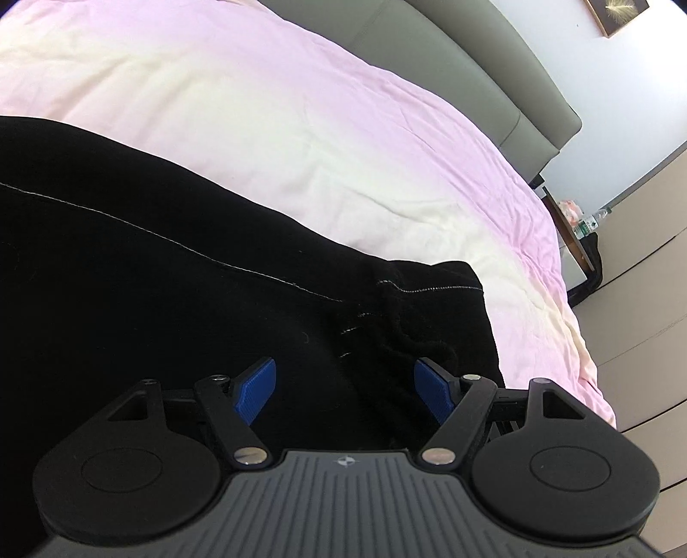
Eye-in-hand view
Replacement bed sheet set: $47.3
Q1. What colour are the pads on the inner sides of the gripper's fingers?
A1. The pads are blue.

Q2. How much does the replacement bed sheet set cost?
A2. $47.3

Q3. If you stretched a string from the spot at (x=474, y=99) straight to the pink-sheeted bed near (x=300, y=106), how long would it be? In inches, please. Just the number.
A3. 35.4

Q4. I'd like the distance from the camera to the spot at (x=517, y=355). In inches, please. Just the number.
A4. 19.4

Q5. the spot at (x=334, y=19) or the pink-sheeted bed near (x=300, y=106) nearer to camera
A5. pink-sheeted bed near (x=300, y=106)

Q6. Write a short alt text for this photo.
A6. A robot gripper reaches towards a dark garment spread out on a bed in a bedroom.

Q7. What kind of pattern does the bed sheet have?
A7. The sheet has soft pastel colours that blend into one another, like a gentle tie-dye.

